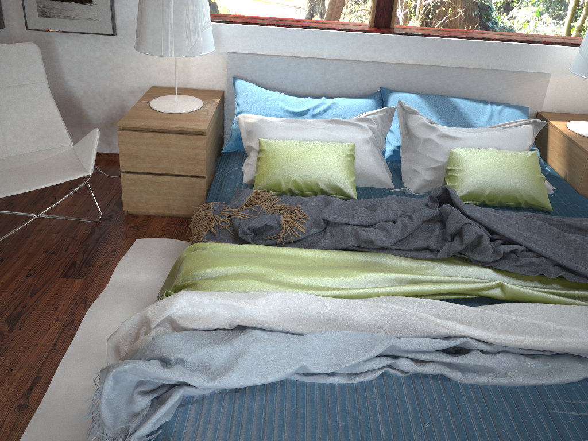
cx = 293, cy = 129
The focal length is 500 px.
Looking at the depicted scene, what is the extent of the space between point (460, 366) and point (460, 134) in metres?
1.28

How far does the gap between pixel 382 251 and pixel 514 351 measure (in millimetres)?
515

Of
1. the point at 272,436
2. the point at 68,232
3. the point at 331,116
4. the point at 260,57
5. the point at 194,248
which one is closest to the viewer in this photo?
the point at 272,436

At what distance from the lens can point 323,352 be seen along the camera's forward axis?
1.39 meters

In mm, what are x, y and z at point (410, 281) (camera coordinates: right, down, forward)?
(390, 506, 1672)

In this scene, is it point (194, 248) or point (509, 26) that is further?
point (509, 26)

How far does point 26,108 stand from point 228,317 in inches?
69.3

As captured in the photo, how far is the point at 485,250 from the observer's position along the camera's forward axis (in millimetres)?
1734

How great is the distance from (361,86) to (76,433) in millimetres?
2125

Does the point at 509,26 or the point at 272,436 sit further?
the point at 509,26

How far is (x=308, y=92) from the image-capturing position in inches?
116

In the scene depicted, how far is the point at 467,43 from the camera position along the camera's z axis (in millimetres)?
2868

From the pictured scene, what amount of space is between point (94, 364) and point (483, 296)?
1331mm

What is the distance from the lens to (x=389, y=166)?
2.64m

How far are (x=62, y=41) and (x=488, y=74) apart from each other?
2.47 meters

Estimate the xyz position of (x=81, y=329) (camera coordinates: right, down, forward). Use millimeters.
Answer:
(-783, 735, 1845)

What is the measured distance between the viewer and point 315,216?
1971 mm

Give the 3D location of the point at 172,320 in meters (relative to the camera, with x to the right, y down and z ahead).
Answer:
(-0.35, 0.55, 1.45)

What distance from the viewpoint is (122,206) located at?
2.67 meters

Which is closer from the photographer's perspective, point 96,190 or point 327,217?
point 327,217

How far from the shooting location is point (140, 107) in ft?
8.60

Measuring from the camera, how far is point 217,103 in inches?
109

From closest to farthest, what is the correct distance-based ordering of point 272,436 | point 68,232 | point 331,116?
point 272,436 < point 68,232 < point 331,116
